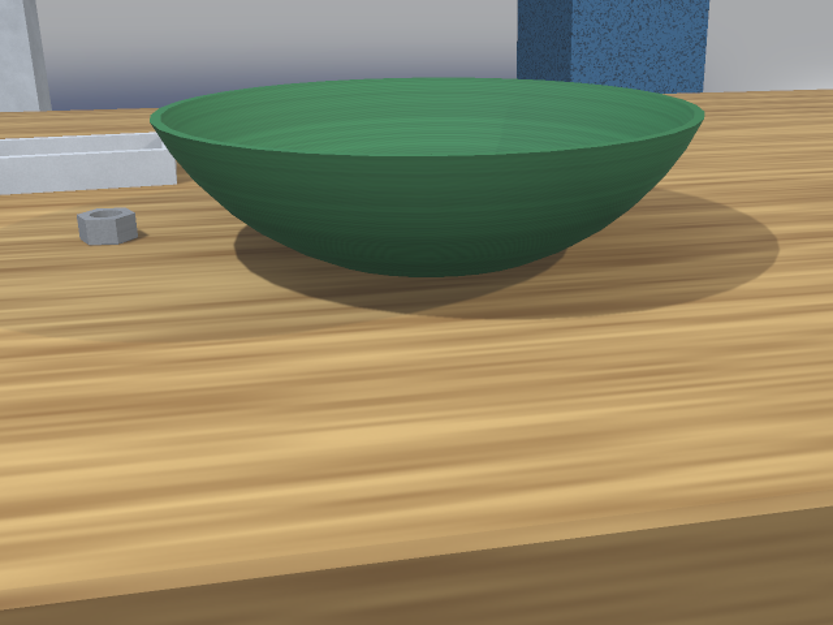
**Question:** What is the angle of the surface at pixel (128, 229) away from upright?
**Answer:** 0°.

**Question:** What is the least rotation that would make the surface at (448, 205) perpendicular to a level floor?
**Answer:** 34°.

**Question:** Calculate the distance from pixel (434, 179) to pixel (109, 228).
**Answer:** 13.7 cm.

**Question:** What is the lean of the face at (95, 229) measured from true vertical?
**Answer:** 0°.

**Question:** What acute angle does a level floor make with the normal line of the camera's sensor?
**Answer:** 20°.

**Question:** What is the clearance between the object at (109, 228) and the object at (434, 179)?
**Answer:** 3.1 cm.

